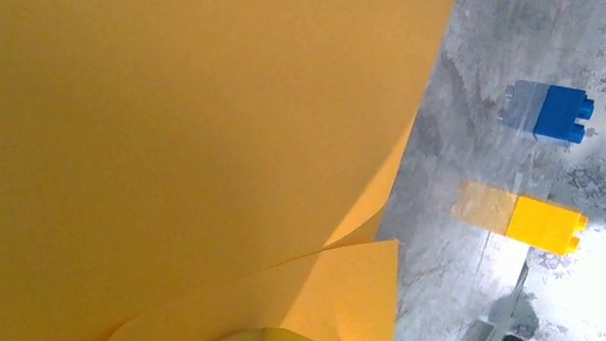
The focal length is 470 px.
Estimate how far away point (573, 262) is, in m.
0.588
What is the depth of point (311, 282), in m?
0.104
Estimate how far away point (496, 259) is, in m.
0.344
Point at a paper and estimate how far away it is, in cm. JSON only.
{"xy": [176, 79], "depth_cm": 6.0}
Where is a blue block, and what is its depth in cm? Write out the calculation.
Pixel: (565, 105)
Edges: (556, 140), (574, 88)
Size in the image = √((574 - 556)² + (140 - 88)²) = 55 px
Real size ≈ 3.3 cm
Depth = focal length × real size / size in the image = 470 × 3.3 / 55 = 28.2 cm
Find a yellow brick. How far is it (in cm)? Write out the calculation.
Pixel: (542, 225)
Edges: (539, 248), (555, 204)
Size in the image = √((555 - 539)² + (248 - 204)²) = 47 px
Real size ≈ 3.2 cm
Depth = focal length × real size / size in the image = 470 × 3.2 / 47 = 32.0 cm
